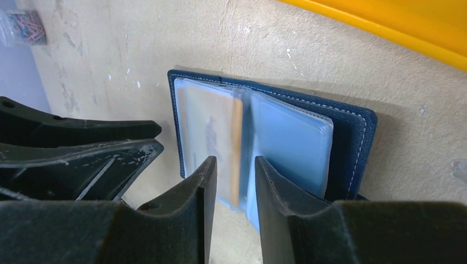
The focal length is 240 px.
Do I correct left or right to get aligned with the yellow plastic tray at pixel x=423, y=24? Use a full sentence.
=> From the hand's current position, the yellow plastic tray is to the right.
